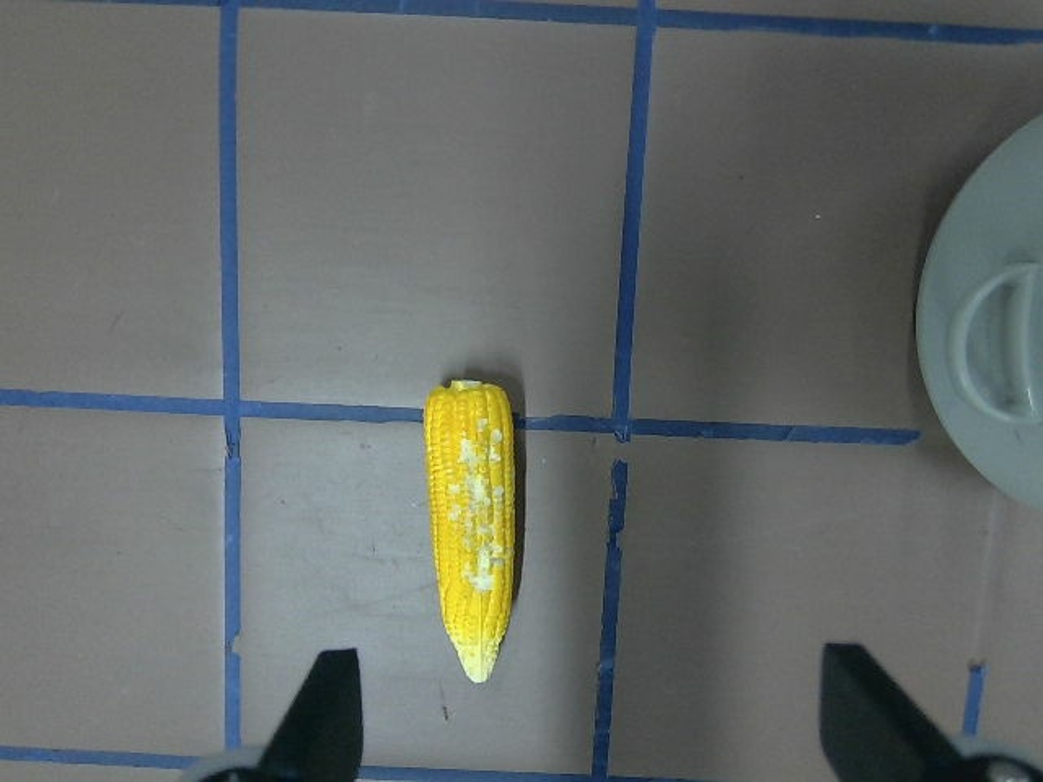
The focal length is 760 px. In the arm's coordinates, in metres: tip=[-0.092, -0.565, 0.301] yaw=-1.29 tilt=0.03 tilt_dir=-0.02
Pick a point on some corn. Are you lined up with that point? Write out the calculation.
Corn: at (468, 430)
Going straight down, the gripper lands at: (546, 443)
Offset right in the image ~ -0.044 m
Offset up in the image ~ 0.016 m
Image right, in the arm's axes = (cos(yaw), sin(yaw)) = (cos(-1.29), sin(-1.29)) = (0.277, -0.961)
Image up, in the arm's axes = (-sin(yaw), cos(yaw)) = (0.961, 0.277)
Move = offset right * image right + offset up * image up = -0.044 * (0.277, -0.961) + 0.016 * (0.961, 0.277) = (0.003, 0.047) m
Goal = tip + move = (-0.092, -0.565) + (0.003, 0.047) = (-0.089, -0.518) m
Length of the move = sqrt(0.003**2 + 0.047**2) = 0.047 m
Lined up (within 0.02 m)? 0.047 >= 0.02, so no
